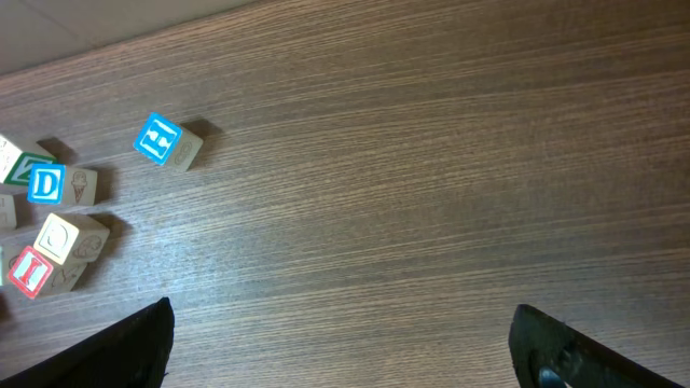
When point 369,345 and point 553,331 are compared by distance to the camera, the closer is point 553,331.
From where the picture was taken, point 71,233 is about 10.0 inches away.
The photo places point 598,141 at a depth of 9.4 inches.
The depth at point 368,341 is 9.7 inches.
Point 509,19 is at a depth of 10.1 inches.
